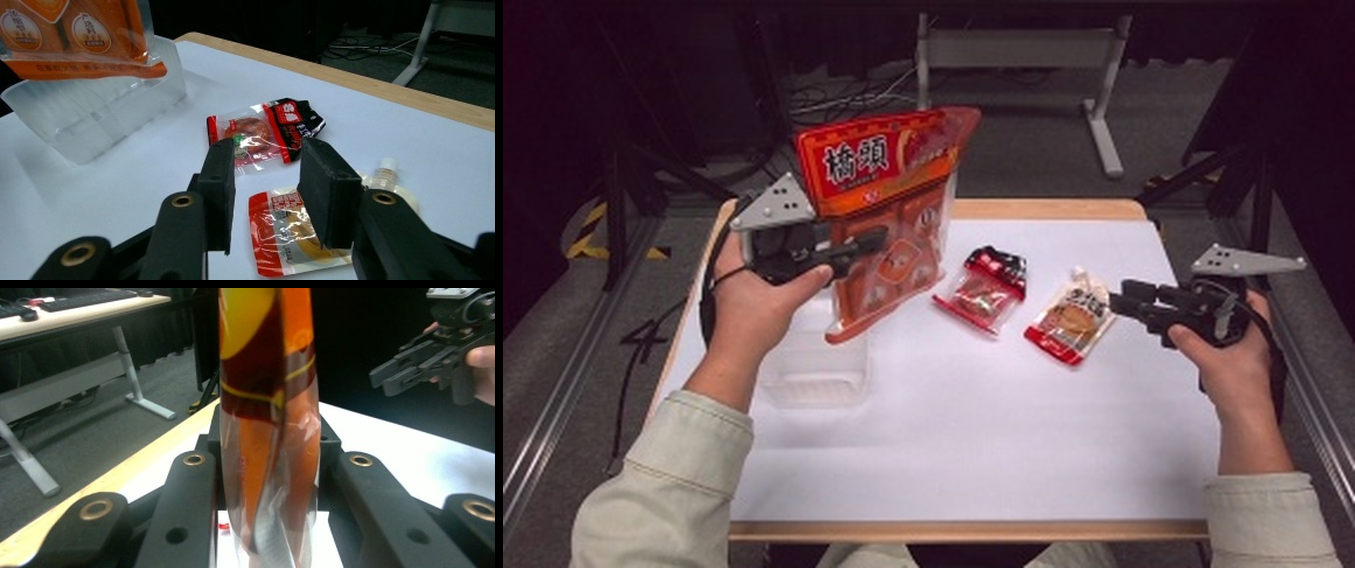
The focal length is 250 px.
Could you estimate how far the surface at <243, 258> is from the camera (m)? 0.241 m
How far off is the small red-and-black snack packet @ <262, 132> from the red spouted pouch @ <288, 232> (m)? 0.137 m
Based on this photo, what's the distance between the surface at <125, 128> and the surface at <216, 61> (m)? 0.245 m
